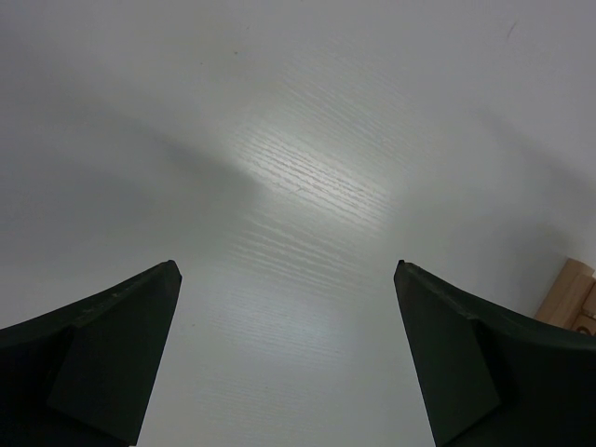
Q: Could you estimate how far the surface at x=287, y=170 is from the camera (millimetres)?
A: 246 millimetres or so.
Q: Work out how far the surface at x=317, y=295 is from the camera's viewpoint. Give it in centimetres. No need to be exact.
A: 28 centimetres, roughly.
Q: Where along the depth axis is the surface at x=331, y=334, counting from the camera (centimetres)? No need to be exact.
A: The camera is 30 centimetres from the surface at x=331, y=334.
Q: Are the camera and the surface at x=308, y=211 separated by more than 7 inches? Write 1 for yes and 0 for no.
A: 1
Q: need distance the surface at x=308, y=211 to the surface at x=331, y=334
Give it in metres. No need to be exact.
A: I'd say 0.11 metres.
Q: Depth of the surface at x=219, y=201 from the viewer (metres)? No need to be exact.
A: 0.24 metres or so.
